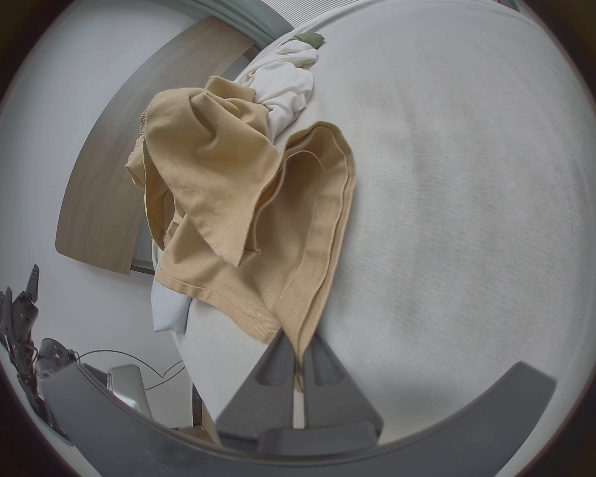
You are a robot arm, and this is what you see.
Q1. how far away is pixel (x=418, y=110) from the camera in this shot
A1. 0.064 metres

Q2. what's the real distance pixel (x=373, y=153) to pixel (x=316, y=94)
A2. 0.112 metres

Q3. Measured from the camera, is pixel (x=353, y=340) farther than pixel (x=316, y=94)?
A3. no

